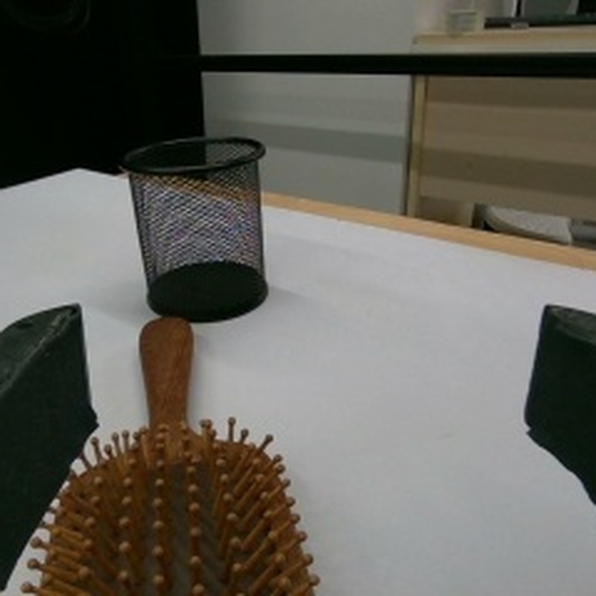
1. Before I do anything, I need to know how wide the cup is.
7.5 centimeters
2. Measure longest side of the cup.
12.5 centimeters
